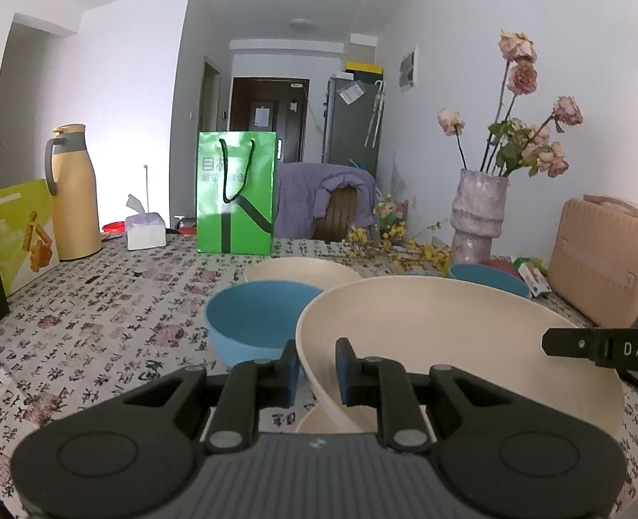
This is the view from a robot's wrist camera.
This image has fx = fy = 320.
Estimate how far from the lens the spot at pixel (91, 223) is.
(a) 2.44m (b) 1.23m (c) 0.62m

c

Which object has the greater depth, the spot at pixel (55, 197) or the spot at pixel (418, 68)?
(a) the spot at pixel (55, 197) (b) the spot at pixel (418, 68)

b

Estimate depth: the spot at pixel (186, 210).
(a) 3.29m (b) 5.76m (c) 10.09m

a

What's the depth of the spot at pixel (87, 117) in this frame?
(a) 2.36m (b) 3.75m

a

